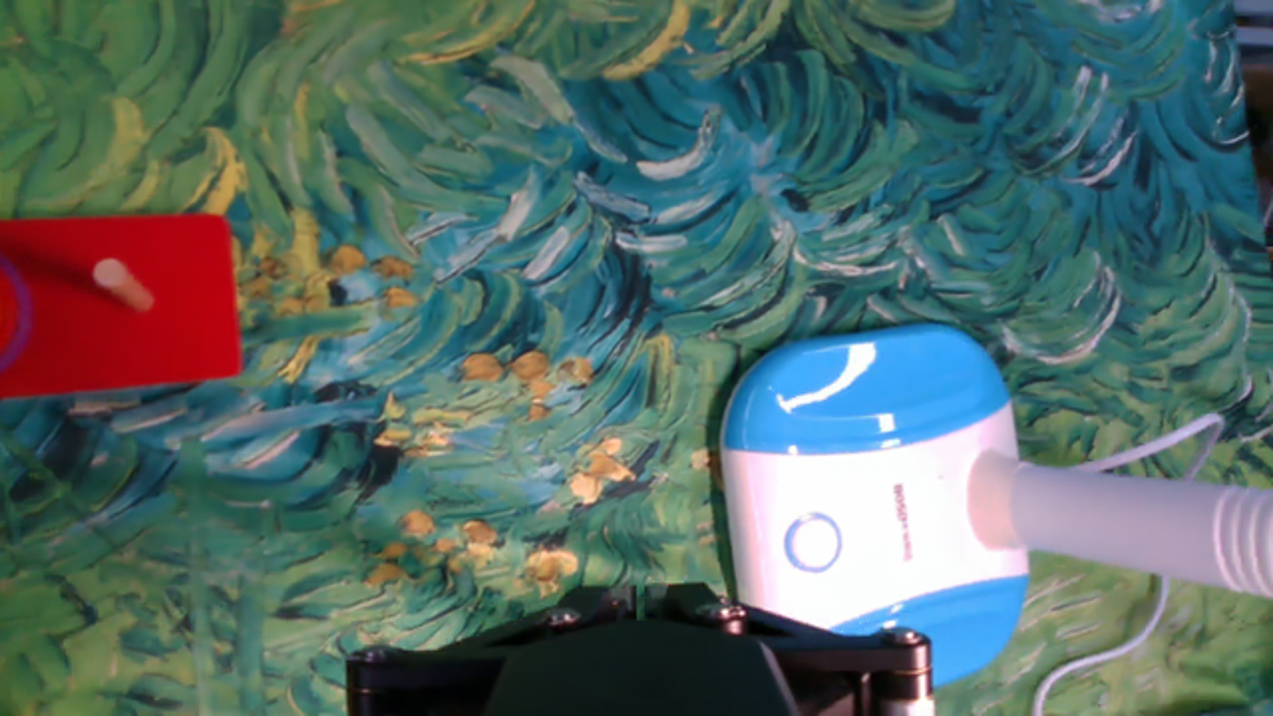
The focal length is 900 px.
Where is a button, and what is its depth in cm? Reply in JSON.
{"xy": [810, 534], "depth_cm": 39.8}
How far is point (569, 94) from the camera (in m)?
0.389
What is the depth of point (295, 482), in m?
0.342
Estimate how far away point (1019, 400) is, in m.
0.480
